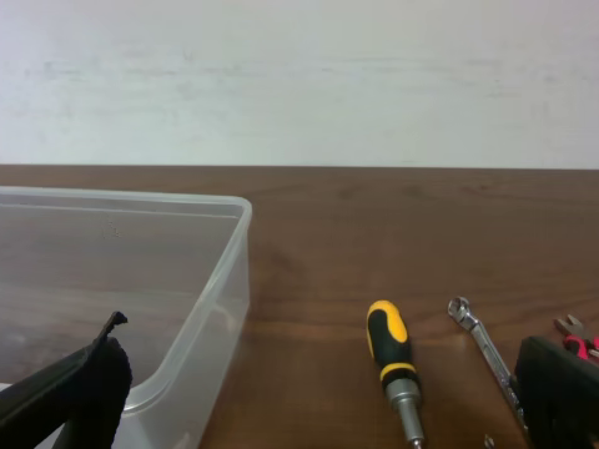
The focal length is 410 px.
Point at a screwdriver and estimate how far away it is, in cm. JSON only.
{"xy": [387, 332], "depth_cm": 28.9}
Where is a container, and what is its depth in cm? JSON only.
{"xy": [45, 257], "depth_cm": 33.5}
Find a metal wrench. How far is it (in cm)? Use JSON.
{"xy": [459, 311], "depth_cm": 33.9}
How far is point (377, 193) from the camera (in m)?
0.534
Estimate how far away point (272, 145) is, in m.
0.607
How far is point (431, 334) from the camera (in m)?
0.325
